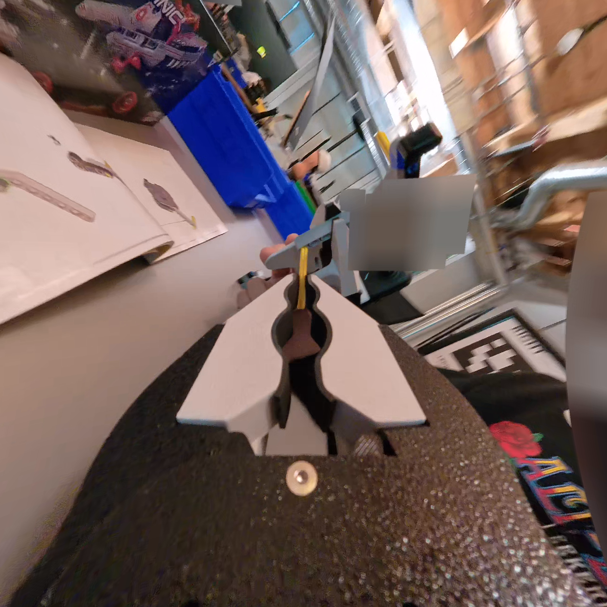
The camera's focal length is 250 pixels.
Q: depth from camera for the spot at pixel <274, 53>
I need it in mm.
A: 4762 millimeters
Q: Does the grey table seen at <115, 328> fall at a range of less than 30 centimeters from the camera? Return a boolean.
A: True
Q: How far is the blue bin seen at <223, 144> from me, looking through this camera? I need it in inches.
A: 16.4 inches
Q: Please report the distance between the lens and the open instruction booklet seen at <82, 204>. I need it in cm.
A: 14.2 centimeters
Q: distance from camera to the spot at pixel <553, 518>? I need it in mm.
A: 243 millimeters
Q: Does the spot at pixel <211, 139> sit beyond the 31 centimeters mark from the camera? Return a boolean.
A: True
